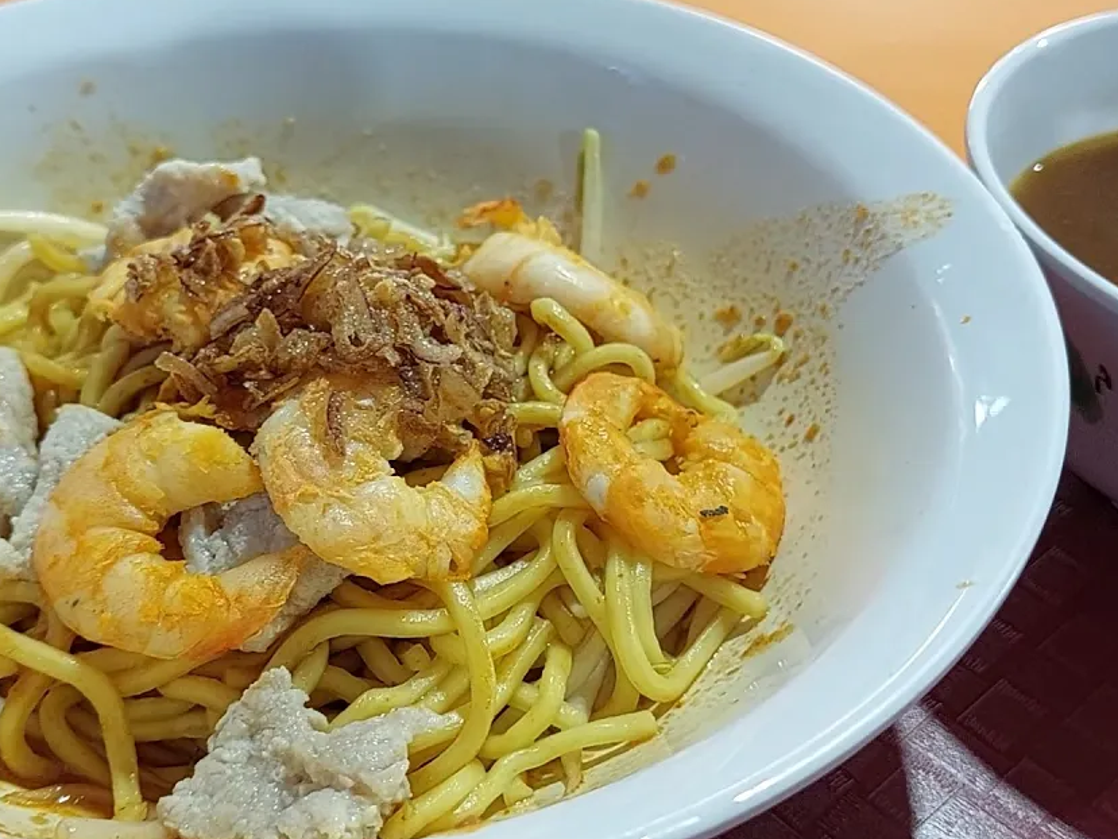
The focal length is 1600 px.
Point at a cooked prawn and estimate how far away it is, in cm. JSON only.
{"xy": [126, 544], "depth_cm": 22.5}
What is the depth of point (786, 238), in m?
0.27
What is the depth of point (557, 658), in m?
0.24
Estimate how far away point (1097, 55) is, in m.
0.28
